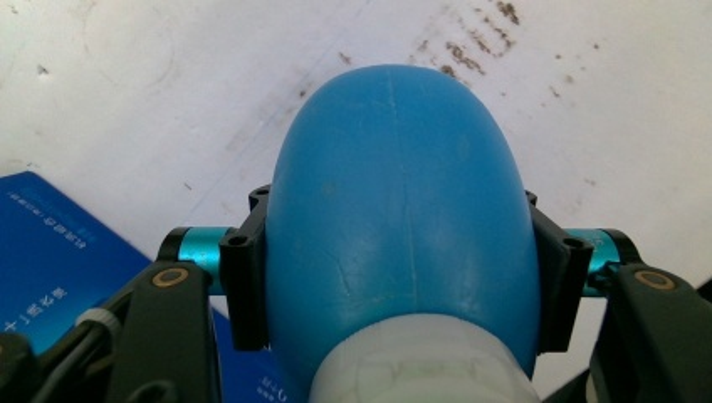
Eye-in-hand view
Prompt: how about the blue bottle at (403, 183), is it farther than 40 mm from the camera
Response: Yes

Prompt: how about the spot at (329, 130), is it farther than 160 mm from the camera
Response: No

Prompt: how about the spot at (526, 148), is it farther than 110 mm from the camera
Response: Yes

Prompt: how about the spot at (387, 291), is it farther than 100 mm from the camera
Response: No

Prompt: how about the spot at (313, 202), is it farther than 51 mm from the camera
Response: Yes

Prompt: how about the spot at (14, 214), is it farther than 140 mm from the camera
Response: Yes

